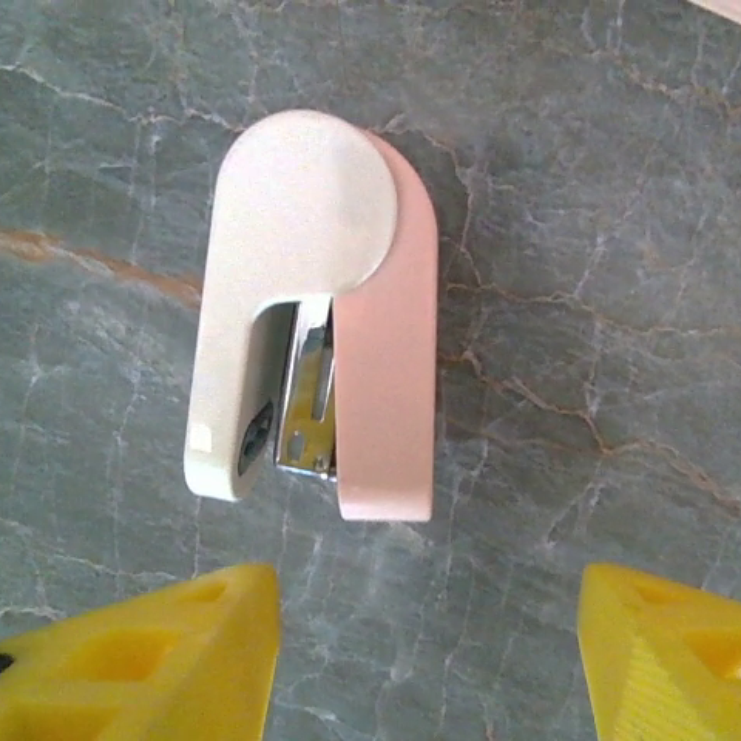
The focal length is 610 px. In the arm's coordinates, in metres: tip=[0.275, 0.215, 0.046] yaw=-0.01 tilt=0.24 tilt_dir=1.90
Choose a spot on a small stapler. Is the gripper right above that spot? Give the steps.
Small stapler: at (317, 346)
Spot straight below the gripper: (442, 503)
Error right in the image ≈ -0.018 m
Error up in the image ≈ 0.037 m
Image right, in the arm's axes = (cos(yaw), sin(yaw)) = (cos(-0.01), sin(-0.01)) = (1.000, -0.010)
Image up, in the arm's axes = (-sin(yaw), cos(yaw)) = (0.010, 1.000)
Move = error right × image right + error up × image up = -0.018 × (1.000, -0.010) + 0.037 × (0.010, 1.000) = (-0.018, 0.037) m
Target = tip + move = (0.275, 0.215) + (-0.018, 0.037) = (0.257, 0.252) m
Distance to move = √((-0.018)² + 0.037²) = 0.041 m
Lined up (within 0.02 m)? 0.041 ≥ 0.02, so no
